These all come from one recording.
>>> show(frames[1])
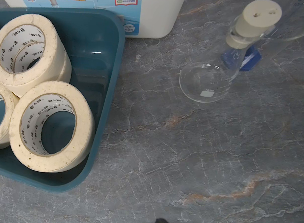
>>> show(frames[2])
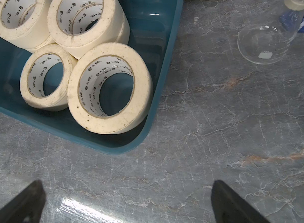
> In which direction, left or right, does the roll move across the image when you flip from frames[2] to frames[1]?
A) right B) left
B) left
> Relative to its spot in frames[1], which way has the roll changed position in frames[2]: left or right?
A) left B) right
B) right
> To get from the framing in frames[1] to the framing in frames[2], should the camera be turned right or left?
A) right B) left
B) left
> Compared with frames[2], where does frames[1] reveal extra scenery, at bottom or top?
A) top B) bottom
A) top
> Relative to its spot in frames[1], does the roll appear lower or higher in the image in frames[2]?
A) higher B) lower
A) higher
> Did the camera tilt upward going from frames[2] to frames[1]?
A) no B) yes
B) yes
